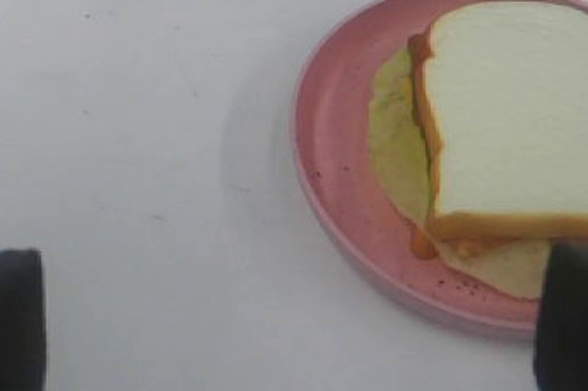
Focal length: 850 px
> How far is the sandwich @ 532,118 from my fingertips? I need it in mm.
289 mm.
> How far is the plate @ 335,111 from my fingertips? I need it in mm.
326 mm.
